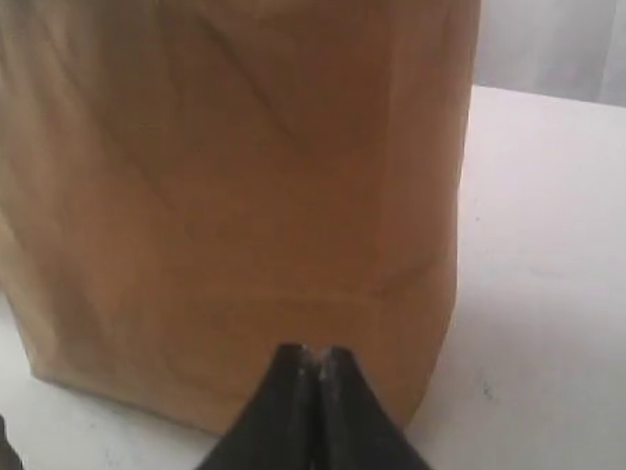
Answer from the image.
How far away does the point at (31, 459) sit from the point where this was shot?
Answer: Roughly 14.8 inches
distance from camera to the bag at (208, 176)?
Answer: Roughly 9.3 inches
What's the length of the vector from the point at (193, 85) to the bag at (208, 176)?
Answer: Roughly 1.4 inches
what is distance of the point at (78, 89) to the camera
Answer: Roughly 9.3 inches
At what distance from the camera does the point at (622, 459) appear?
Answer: Roughly 14.1 inches
